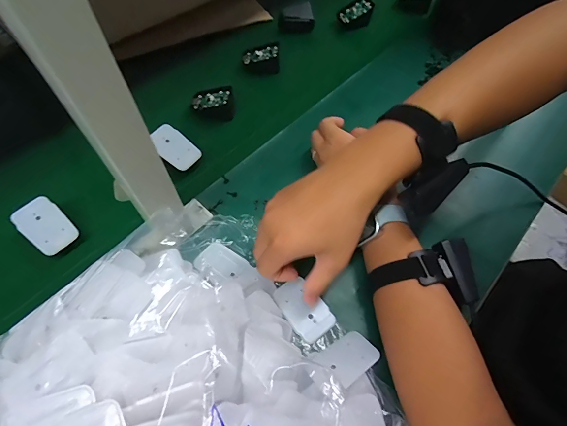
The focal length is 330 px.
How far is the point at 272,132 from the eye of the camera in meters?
0.64

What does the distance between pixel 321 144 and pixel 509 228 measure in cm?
28.6

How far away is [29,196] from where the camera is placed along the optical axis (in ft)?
3.60

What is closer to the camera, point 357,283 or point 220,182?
point 357,283

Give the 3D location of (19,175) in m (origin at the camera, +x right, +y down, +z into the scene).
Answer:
(-0.848, -0.121, 1.066)

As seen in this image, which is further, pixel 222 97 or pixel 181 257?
pixel 222 97

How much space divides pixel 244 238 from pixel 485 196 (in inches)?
13.40

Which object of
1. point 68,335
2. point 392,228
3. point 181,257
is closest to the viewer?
point 68,335

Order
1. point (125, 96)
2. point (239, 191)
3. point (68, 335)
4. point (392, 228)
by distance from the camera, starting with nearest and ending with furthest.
point (125, 96) → point (68, 335) → point (392, 228) → point (239, 191)

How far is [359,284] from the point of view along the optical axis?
15.37 inches

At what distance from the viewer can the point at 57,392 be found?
25.8 cm

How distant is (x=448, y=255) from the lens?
0.35 m

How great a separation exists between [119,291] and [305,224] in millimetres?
184

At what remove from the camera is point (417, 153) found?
28.4 centimetres

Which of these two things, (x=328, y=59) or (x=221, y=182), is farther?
(x=328, y=59)

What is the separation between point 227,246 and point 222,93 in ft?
0.84

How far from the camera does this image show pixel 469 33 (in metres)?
0.72

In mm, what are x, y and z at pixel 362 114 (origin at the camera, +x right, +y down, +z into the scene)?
(130, -162, 545)

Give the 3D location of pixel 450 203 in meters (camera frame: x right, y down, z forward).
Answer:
(0.233, -0.013, 0.463)

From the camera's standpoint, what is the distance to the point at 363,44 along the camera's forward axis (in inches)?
26.96

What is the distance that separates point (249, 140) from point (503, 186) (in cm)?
42.0

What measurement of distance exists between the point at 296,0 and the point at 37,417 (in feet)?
5.23

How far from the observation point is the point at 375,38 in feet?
2.24
